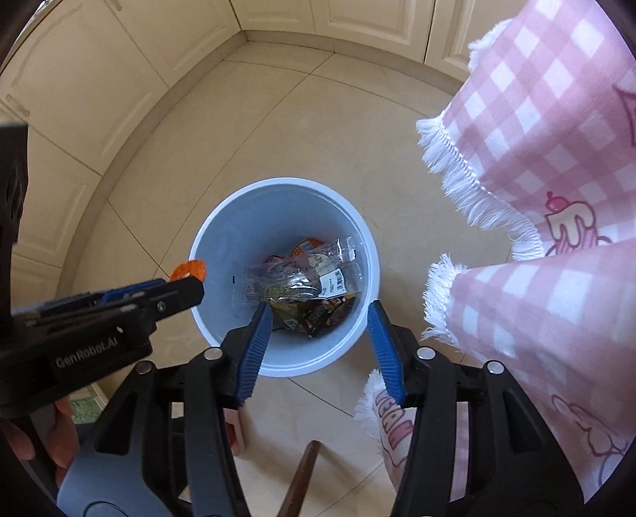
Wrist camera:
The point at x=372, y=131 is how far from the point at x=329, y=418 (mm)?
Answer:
723
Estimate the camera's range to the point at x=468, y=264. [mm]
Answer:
496
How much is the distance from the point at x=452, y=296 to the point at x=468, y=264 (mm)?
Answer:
480
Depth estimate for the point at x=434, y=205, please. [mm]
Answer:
539
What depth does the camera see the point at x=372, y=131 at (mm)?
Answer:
608
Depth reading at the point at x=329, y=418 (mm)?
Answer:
451
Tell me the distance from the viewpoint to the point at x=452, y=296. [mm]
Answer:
107
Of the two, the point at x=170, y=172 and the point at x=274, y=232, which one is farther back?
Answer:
point at x=170, y=172
